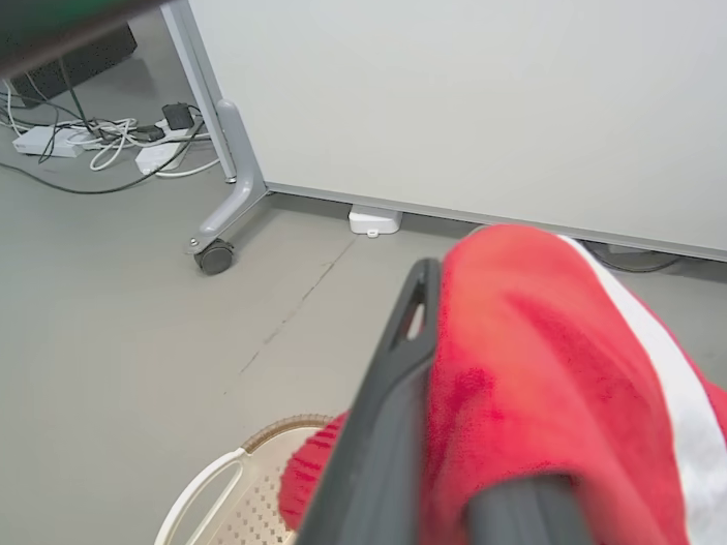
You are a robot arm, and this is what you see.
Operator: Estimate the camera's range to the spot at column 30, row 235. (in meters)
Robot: The z-distance from the camera to the spot at column 30, row 235 is 1.147 metres.
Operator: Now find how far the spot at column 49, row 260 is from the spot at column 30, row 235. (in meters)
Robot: The spot at column 30, row 235 and the spot at column 49, row 260 sit about 0.130 metres from each other.
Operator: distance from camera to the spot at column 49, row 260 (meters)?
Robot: The spot at column 49, row 260 has a depth from the camera of 1.065 metres.
